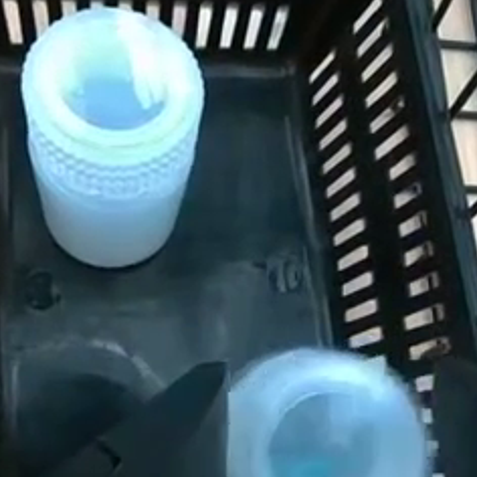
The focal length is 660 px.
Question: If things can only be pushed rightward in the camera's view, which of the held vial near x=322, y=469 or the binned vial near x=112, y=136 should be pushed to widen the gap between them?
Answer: the held vial

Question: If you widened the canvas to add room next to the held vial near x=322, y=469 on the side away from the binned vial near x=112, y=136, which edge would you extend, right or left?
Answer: right

